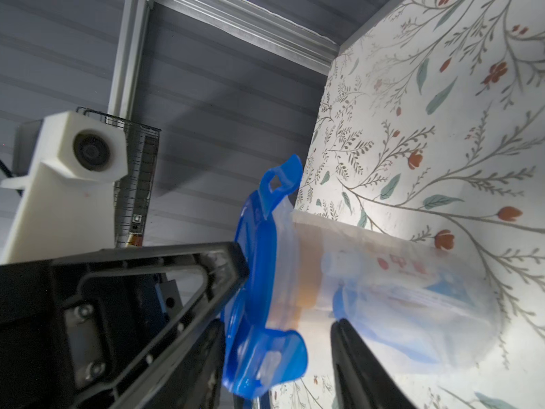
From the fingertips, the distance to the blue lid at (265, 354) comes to 2 cm.
